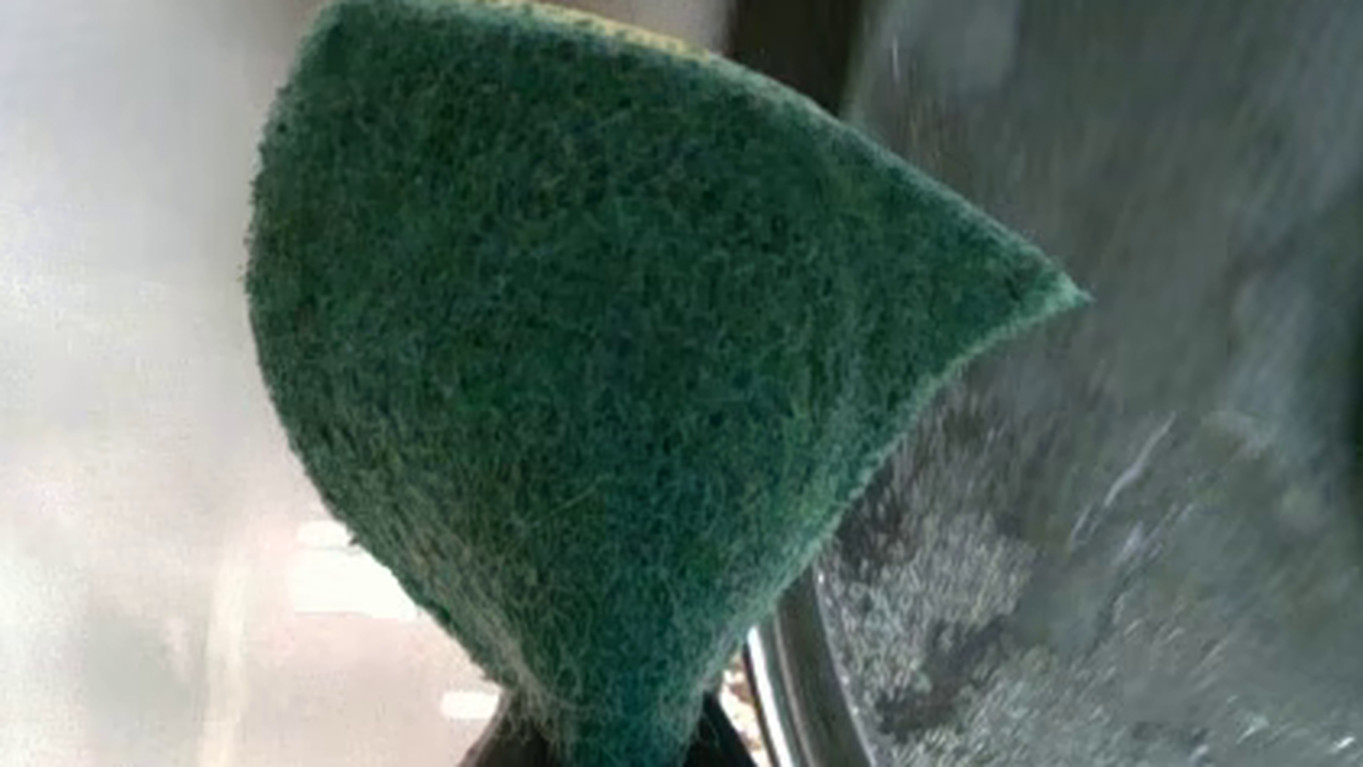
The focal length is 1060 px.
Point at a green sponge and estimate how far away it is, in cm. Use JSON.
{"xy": [623, 296], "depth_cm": 8.0}
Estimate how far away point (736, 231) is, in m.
0.081
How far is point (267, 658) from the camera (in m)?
0.167
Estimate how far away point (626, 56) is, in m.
0.081
